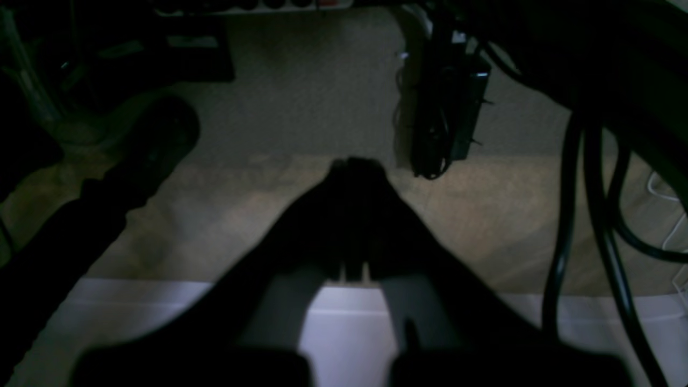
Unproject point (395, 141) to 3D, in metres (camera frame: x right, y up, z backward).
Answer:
(0.109, 0.130, -0.691)

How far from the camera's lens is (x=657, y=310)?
1.046 metres

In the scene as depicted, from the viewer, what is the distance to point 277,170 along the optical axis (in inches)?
30.01

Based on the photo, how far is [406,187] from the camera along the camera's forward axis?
30.61 inches

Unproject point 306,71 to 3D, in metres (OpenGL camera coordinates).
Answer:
(-0.089, 0.255, -0.594)

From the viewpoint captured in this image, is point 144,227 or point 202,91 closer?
point 202,91

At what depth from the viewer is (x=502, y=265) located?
970mm

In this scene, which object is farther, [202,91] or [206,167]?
[206,167]

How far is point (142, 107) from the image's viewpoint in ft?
2.107

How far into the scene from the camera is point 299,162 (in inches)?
29.19

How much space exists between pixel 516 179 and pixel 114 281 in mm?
1456

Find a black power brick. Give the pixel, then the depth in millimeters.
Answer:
(448,112), 576 millimeters

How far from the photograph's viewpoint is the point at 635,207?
0.786 metres

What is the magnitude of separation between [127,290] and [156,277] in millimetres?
114

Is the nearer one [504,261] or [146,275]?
[504,261]

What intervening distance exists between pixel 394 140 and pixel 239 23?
0.393 metres

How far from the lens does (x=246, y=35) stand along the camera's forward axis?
21.66 inches

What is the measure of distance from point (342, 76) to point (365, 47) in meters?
0.072
